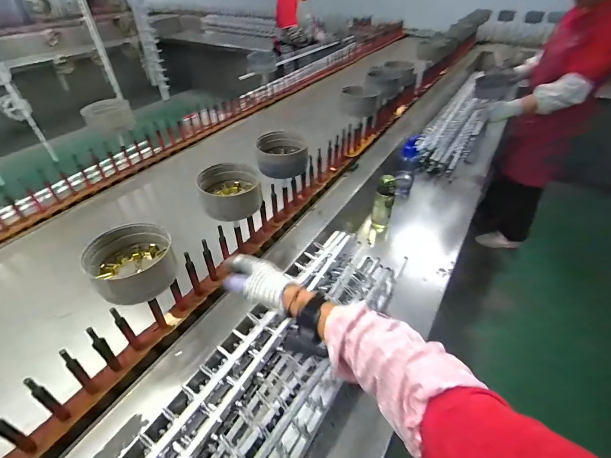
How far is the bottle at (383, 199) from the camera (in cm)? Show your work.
Opposite edges: (391, 174), (377, 232)
Real span: about 21.7 cm
Apparent span = sqrt((391 - 377)^2 + (232 - 174)^2) = 60 px
Focal length: about 320 px
Distance = focal length * real span / apparent span = 320 * 21.7 / 60 = 115.7 cm
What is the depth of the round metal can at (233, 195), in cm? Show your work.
Opposite edges: (197, 192), (262, 192)
Real span: about 14.6 cm
Apparent span = 262 - 197 = 65 px
Distance = focal length * real span / apparent span = 320 * 14.6 / 65 = 71.9 cm
